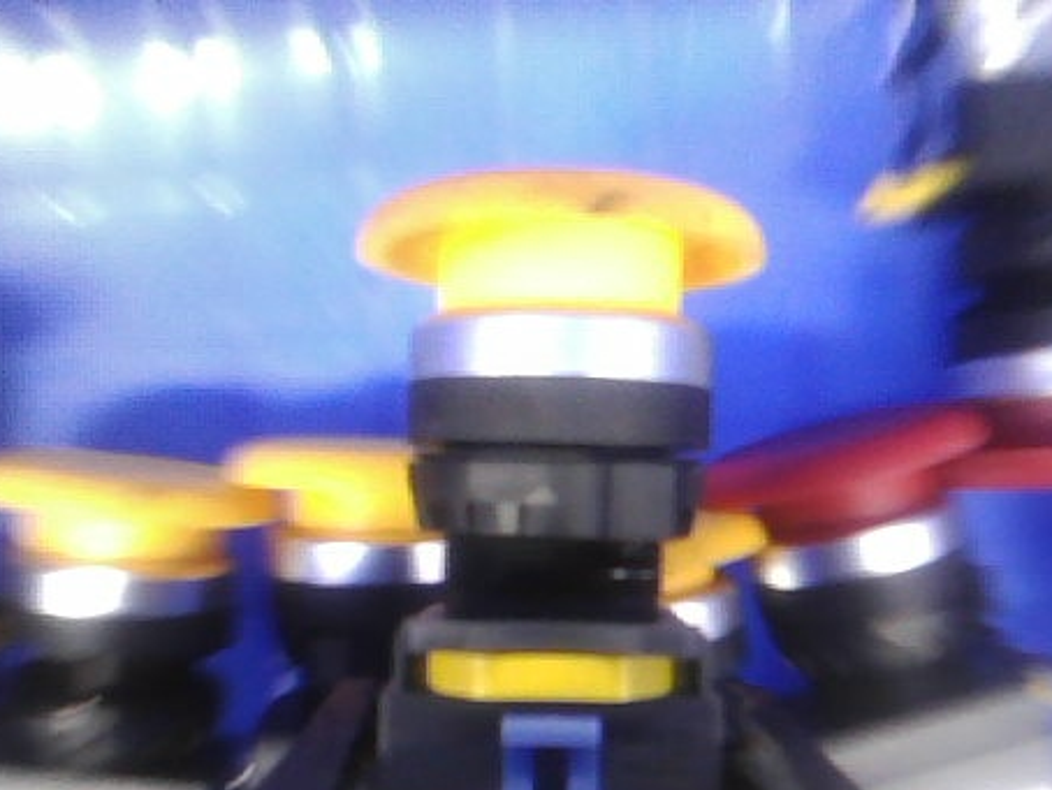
estimated width of the yellow round cap seen at (x=619, y=242) - 0.011 m
the yellow round cap seen at (x=619, y=242) real-world length - 0.037 m
